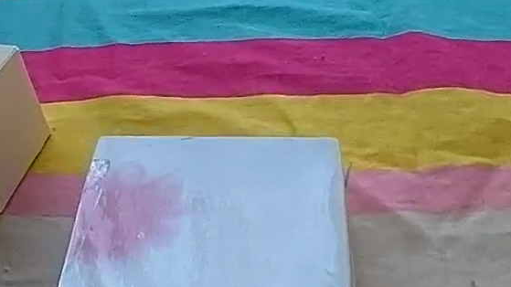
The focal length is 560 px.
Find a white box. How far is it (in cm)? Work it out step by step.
Pixel: (213, 246)
Edge pixels: (70, 241), (347, 249)
Apparent span = √((347 − 70)² + (249 − 241)²) = 277 px
Real span ≈ 8.6 cm
Distance = focal length × real span ÷ apparent span = 560 × 8.6 ÷ 277 = 17.4 cm
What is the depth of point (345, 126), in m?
0.246
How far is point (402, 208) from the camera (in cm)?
21.6
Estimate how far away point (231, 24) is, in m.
0.298
